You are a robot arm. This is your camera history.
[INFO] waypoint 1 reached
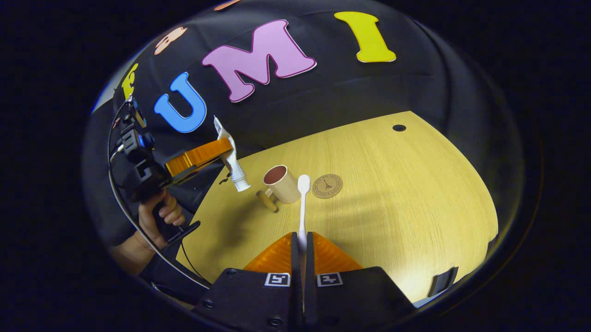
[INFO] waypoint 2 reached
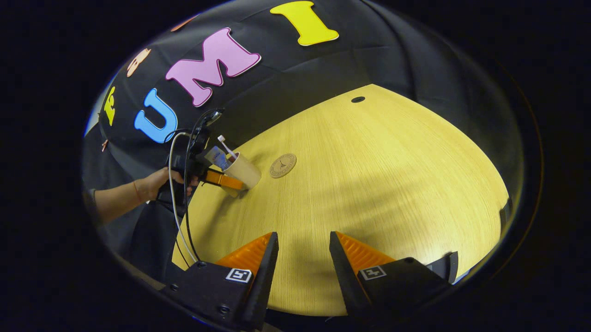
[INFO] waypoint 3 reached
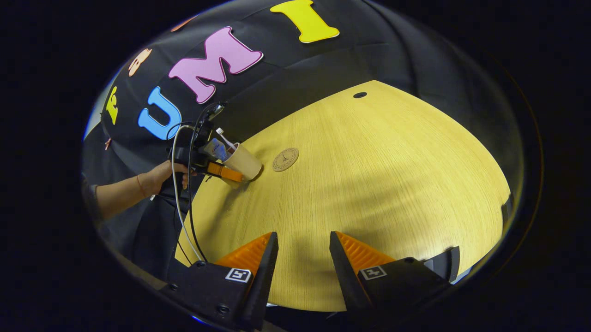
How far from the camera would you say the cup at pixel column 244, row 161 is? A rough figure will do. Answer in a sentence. It's about 38 centimetres away.
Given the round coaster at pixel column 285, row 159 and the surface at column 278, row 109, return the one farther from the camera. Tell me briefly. The surface at column 278, row 109, by depth.
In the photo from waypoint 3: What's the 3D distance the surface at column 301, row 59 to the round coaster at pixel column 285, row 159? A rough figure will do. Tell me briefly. Somewhere around 46 centimetres.
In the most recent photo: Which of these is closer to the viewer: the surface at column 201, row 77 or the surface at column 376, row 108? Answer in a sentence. The surface at column 376, row 108 is the nearer one.
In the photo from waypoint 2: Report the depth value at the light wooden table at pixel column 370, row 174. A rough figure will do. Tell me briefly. 24 centimetres or so.
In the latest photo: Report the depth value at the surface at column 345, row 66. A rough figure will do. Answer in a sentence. That's 44 centimetres.
